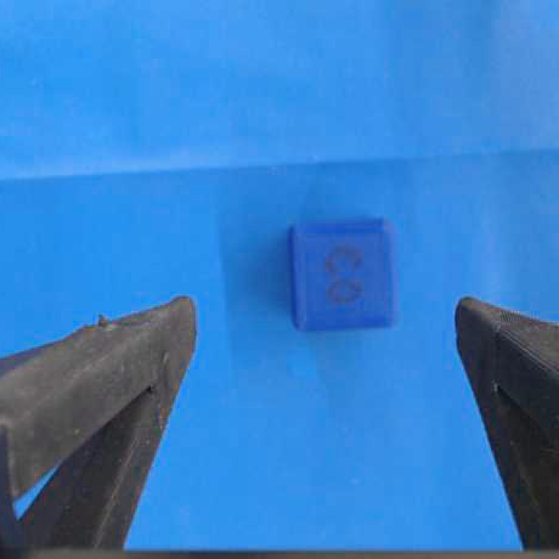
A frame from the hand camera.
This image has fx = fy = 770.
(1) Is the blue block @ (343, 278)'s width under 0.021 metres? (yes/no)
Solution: No.
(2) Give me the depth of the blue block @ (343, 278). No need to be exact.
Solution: About 28 centimetres from the camera.
